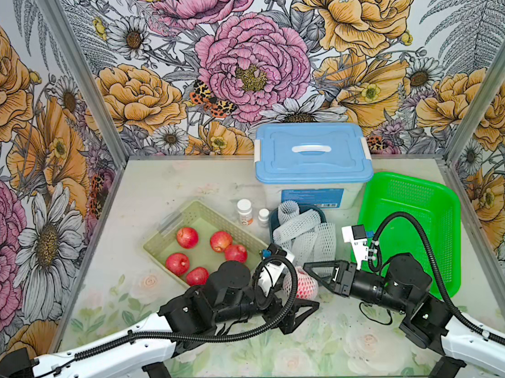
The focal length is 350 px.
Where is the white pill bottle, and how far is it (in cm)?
(244, 205), 101.7 cm
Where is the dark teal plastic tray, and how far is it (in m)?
(274, 219), 1.003 m
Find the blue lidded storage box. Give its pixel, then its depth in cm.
(325, 165), 97.6 cm
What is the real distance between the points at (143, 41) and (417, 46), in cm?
76.3
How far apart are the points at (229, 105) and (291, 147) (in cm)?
26.4
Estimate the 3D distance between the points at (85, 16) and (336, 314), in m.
1.013
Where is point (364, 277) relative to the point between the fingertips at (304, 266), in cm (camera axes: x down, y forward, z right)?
0.9, -5.5, 11.0
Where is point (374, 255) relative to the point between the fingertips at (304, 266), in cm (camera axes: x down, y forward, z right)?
-2.7, -1.6, 14.0
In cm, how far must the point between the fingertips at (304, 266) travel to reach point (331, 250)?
19.7
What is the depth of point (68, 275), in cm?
95.6
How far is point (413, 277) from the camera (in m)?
0.577
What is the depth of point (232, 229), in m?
0.976
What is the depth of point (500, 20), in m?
0.914
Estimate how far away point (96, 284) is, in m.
0.941
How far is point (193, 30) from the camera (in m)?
0.936
